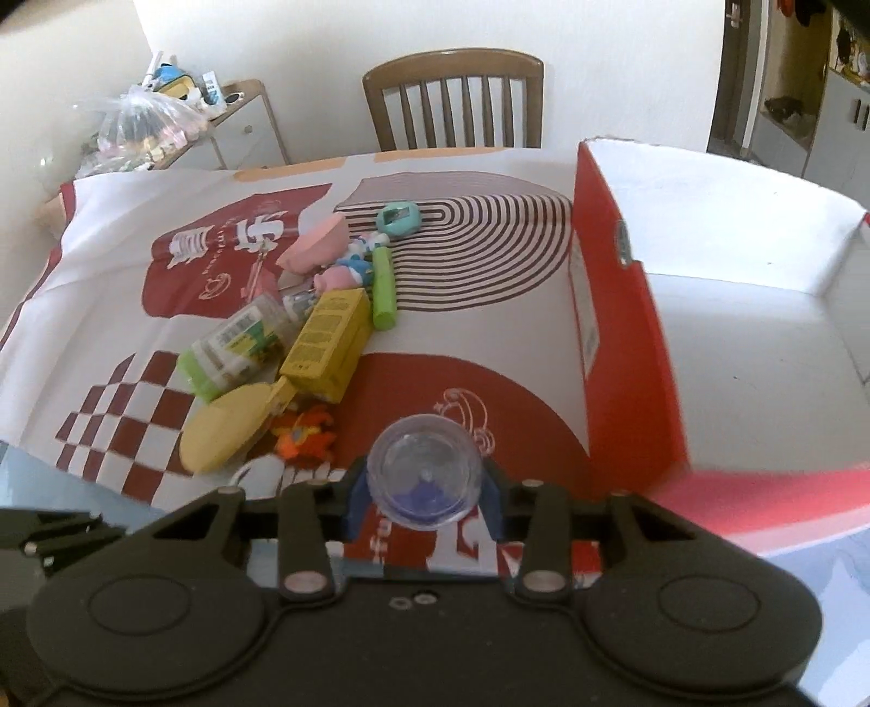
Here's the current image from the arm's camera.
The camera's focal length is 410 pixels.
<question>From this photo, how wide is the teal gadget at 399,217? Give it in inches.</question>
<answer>1.6 inches.</answer>
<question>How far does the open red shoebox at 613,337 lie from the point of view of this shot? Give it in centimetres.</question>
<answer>17.0 centimetres.</answer>
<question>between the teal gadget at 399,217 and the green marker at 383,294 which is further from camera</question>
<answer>The teal gadget.</answer>
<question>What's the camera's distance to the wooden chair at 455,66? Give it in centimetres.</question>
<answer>79.7 centimetres.</answer>
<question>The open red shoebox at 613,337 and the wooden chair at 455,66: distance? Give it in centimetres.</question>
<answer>97.2 centimetres.</answer>
